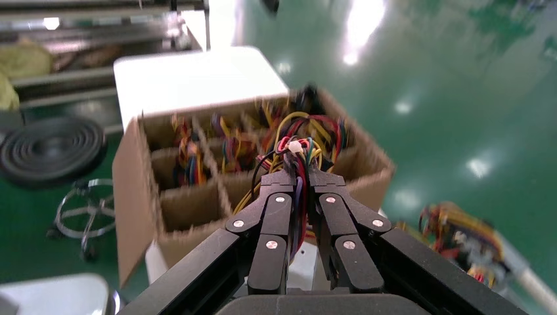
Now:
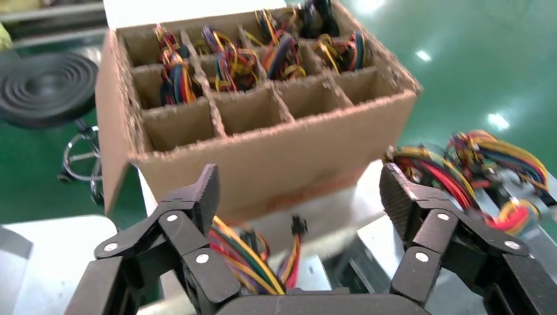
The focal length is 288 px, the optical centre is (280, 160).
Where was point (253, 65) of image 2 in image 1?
[254, 149]
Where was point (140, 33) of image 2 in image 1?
[158, 122]
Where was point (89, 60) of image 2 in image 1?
[94, 123]
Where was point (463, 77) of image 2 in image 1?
[439, 131]
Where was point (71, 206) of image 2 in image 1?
[59, 263]
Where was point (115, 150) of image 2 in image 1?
[137, 230]
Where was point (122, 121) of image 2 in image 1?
[146, 205]
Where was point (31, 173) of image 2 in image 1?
[20, 229]
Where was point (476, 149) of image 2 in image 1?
[443, 223]
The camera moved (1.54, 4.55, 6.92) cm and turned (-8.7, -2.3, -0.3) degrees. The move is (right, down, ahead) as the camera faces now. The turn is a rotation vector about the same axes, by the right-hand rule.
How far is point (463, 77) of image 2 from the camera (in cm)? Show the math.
In image 1: (439, 131)
Lens distortion: small
With the camera's turn undone = (439, 131) rotated by (8.7, 2.3, 0.3) degrees = (459, 85)
Shift in y = 85 - 77 = 8 px, too small to triangulate
Depth: about 194.5 cm
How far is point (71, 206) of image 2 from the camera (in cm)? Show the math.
In image 1: (59, 263)
Lens distortion: small
With the camera's turn undone = (59, 263) rotated by (8.7, 2.3, 0.3) degrees = (85, 213)
Shift in x = 85 - 71 = 14 px
Pixels from centre = 85 - 280 = -195 px
Depth = (focal length * move right - pixels from centre * move ahead) / shift = (288 * 1.54 - (-195) * 6.92) / 14 = (443.52 - (-1349.4)) / 14 = 1792.92 / 14 = 128.1 cm
